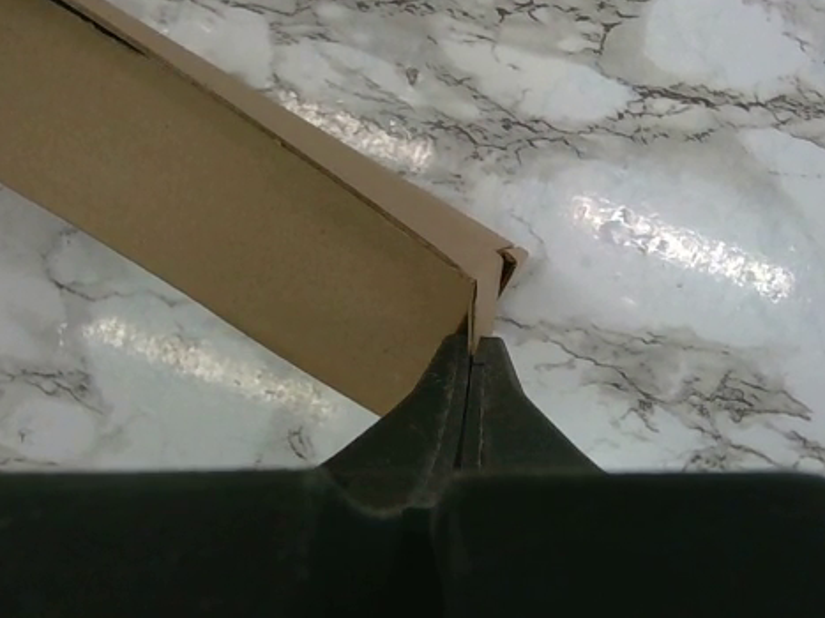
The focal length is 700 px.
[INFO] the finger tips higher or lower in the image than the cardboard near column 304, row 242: lower
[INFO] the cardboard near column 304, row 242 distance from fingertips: 2 in
